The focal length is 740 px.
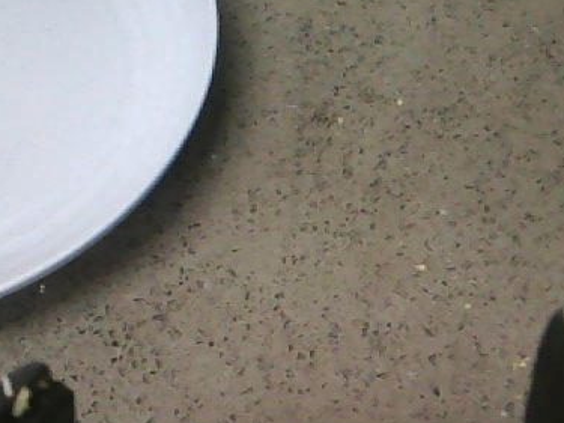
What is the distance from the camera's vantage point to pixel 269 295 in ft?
0.840

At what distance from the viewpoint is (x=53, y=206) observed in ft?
0.868

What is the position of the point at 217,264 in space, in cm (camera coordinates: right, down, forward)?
(-2.3, 1.9, 26.1)

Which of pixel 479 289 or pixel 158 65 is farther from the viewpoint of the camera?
pixel 158 65

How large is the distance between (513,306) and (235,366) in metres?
0.097

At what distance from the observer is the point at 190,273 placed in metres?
0.260

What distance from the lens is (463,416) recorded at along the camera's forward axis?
0.781 ft

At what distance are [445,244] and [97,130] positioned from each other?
0.138 m

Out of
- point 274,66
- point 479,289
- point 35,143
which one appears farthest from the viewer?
point 274,66

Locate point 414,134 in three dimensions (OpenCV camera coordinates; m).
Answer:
(0.051, -0.030, 0.287)

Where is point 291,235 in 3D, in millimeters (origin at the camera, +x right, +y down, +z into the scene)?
(3, 9, 267)

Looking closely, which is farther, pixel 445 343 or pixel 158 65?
pixel 158 65

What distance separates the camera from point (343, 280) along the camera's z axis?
0.849 feet

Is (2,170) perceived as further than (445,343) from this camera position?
Yes

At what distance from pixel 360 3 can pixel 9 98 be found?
0.150 metres

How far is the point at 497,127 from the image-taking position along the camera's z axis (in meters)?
0.290

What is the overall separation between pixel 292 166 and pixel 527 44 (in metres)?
0.114

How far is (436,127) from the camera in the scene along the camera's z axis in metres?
0.289

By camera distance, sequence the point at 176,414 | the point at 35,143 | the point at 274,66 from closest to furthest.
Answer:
the point at 176,414
the point at 35,143
the point at 274,66

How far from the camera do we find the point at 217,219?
270 mm

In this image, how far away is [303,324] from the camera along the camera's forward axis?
0.825 feet

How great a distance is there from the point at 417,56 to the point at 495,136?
47 millimetres

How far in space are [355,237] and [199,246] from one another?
0.056 meters
